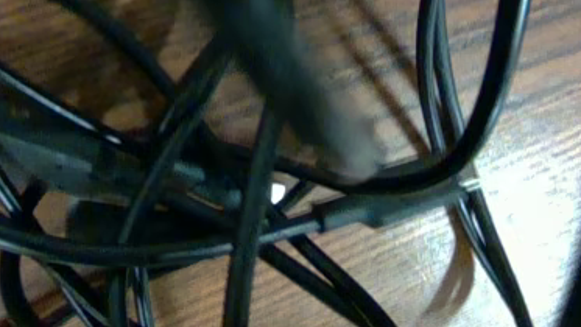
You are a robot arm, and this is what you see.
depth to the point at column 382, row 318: 130 millimeters
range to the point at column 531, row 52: 139 millimeters
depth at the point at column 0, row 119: 99 millimeters
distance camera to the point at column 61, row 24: 103 millimeters
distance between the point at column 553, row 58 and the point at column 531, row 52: 8 millimeters
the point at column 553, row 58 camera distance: 142 millimeters
